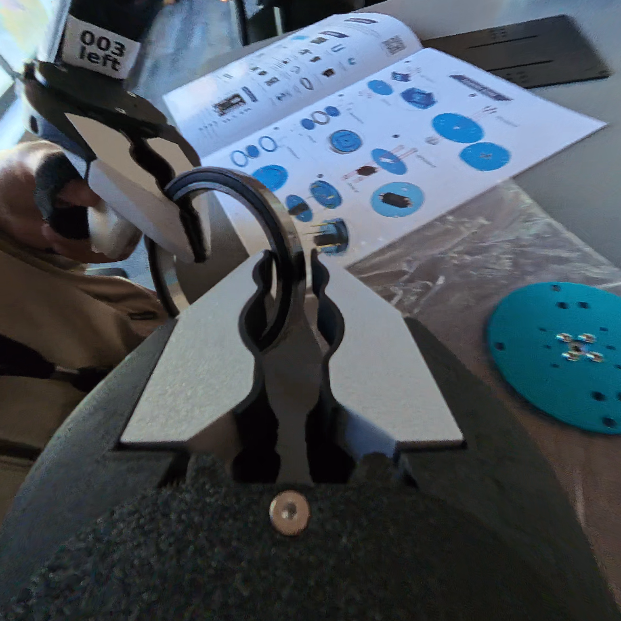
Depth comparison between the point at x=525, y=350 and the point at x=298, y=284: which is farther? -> point at x=525, y=350
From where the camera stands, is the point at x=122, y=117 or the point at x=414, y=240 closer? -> point at x=122, y=117
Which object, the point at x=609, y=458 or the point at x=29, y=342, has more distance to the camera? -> point at x=29, y=342
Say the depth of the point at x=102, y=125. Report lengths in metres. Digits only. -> 0.16
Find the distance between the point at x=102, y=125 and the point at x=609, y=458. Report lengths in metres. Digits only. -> 0.29
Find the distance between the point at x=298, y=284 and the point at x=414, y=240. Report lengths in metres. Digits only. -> 0.13
